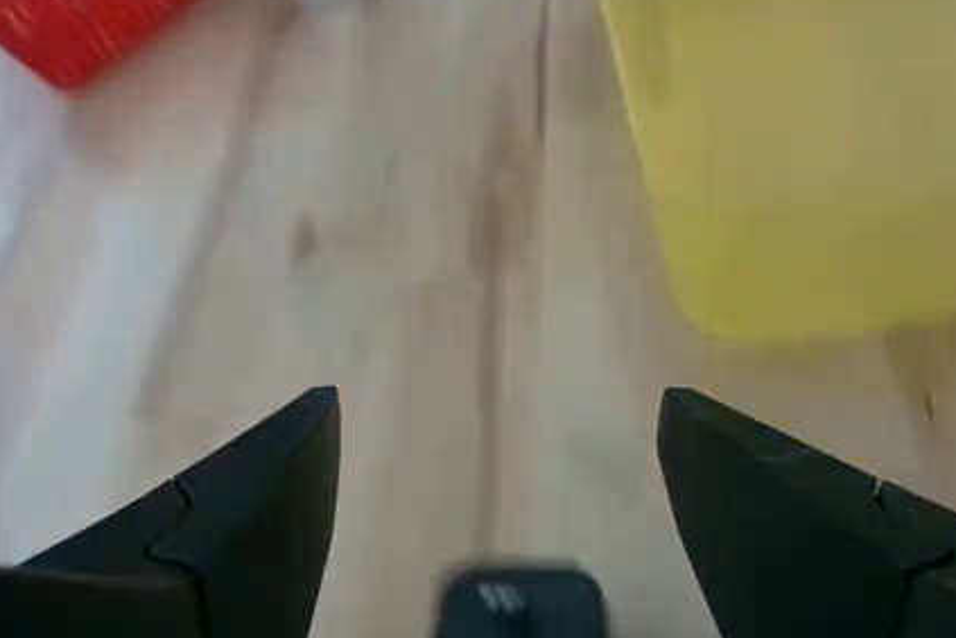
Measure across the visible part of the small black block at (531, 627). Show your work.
True span ≈ 3.0 cm
Endpoints: (437, 627), (604, 627)
Span in the image = 604 − 437 = 167 px
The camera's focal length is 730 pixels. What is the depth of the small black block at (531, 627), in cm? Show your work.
Depth = focal length × true span / span in the image = 730 × 3.0 / 167 = 13.1 cm
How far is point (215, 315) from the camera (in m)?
0.250
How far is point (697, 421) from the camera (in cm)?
9.3
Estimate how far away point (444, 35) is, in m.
0.302
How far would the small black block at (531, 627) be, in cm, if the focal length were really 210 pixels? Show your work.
Depth = focal length × true span / span in the image = 210 × 3.0 / 167 = 3.8 cm
